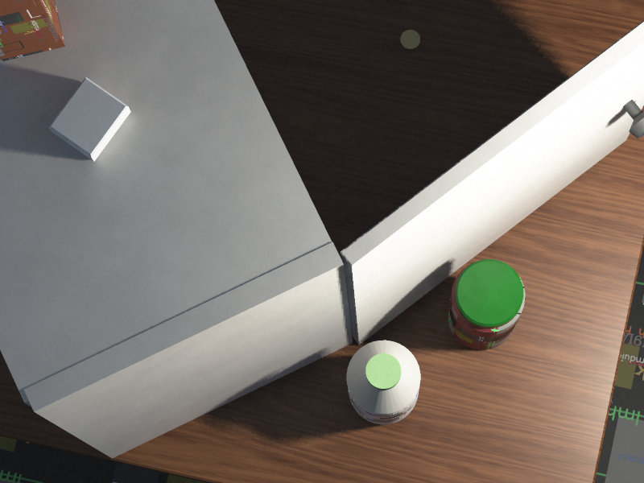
If I'm looking through this camera, how far away is the bottle at (x=383, y=381)? I need it in feet.

From where the picture was taken, the bottle at (x=383, y=381) is about 6.3 ft away.

Estimate how far from the lens the block at (x=89, y=119) is. I need it in feet.

In this image, the depth of the block at (x=89, y=119) is roughly 5.3 ft.

distance camera the coin at (x=410, y=39)
I need it in feet.

The distance from the camera to the coin at (x=410, y=39) is 7.0 ft.

Does the jar at (x=485, y=304) sit beyond the 14 ft mark from the camera?

no

Estimate the camera's range to the surface at (x=633, y=253). I need it in feet.

The distance between the camera and the surface at (x=633, y=253) comes out to 6.8 ft.

I want to know how far the surface at (x=490, y=19) is from the camera. I need it in feet.

The z-distance from the camera to the surface at (x=490, y=19) is 7.0 ft.

Work out whether the surface at (x=499, y=83) or the surface at (x=298, y=244) is the more distant one.

Looking at the surface at (x=499, y=83) and the surface at (x=298, y=244), the one further back is the surface at (x=499, y=83).

